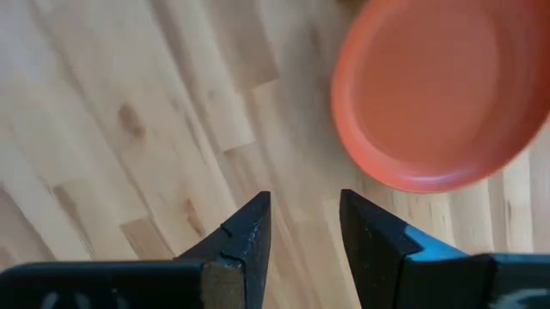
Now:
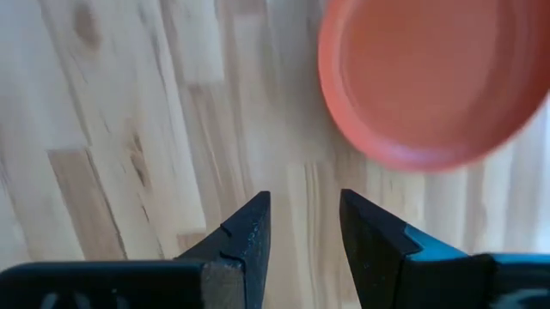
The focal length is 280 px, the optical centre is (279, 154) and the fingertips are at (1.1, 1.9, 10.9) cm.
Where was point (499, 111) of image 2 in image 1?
[507, 128]
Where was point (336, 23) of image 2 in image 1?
[345, 73]
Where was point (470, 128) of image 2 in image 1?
[482, 148]
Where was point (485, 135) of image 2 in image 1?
[495, 150]
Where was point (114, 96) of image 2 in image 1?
[164, 173]
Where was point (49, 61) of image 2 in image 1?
[106, 155]
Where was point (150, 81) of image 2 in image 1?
[191, 155]
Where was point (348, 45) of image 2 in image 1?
[358, 91]
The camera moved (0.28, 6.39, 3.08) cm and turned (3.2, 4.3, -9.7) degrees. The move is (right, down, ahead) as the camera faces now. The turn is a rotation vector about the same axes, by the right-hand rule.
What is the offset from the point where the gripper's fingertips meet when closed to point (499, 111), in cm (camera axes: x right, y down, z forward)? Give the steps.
Match in image 1: (507, 128)
Lens distortion: small
Without the rotation = (507, 128) rotated by (-3.2, -4.3, 9.7) degrees = (474, 180)
Disparity in y = 180 - 111 = 69 px
Pixels from centre = 180 - 154 = 26 px
Depth = (focal length * move down - pixels from centre * move ahead) / disparity = (280 * 6.39 - 26 * 3.08) / 69 = (1789.2 - 80.08) / 69 = 1709.12 / 69 = 24.8 cm
Right of the camera ≈ 19.8 cm
Down from the camera ≈ -3.9 cm
From the fingertips = (right, down, depth) - fingertips = (19.8, -3.9, 24.8) - (1.1, 1.9, 10.9) = (18.7, -5.8, 13.9) cm
Would the fingertips close on that exact spot? no
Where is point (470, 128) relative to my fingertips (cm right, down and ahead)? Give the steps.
Match in image 1: (482, 148)
Lens distortion: small
Without the rotation = (482, 148) rotated by (-3.2, -4.3, 9.7) degrees = (449, 195)
Disparity in y = 195 - 128 = 67 px
Pixels from centre = 195 - 154 = 41 px
Depth = (focal length * move down - pixels from centre * move ahead) / disparity = (280 * 6.39 - 41 * 3.08) / 67 = (1789.2 - 126.28) / 67 = 1662.92 / 67 = 24.8 cm
Right of the camera ≈ 17.1 cm
Down from the camera ≈ -2.4 cm
From the fingertips = (right, down, depth) - fingertips = (17.1, -2.4, 24.8) - (1.1, 1.9, 10.9) = (16.0, -4.3, 13.9) cm
Would the fingertips close on that exact spot? no
